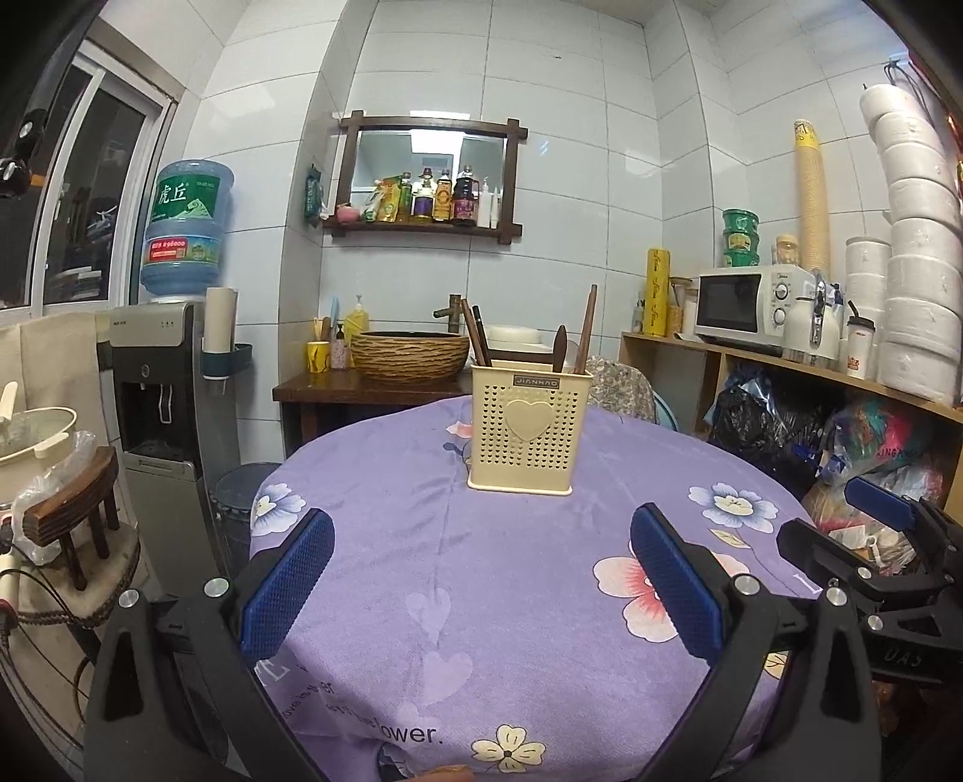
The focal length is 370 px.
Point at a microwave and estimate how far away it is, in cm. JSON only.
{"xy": [747, 304], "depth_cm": 90.1}
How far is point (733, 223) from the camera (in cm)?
96.6
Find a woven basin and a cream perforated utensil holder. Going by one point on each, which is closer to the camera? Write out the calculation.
Woven basin: pixel (409, 355), depth ≈ 101.3 cm
Cream perforated utensil holder: pixel (526, 431), depth ≈ 43.2 cm
Compare the depths: 43.2 < 101.3
Answer: cream perforated utensil holder
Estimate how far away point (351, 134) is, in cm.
114.9
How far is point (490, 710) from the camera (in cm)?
16.2
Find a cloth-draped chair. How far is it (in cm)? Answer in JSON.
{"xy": [620, 391], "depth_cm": 108.8}
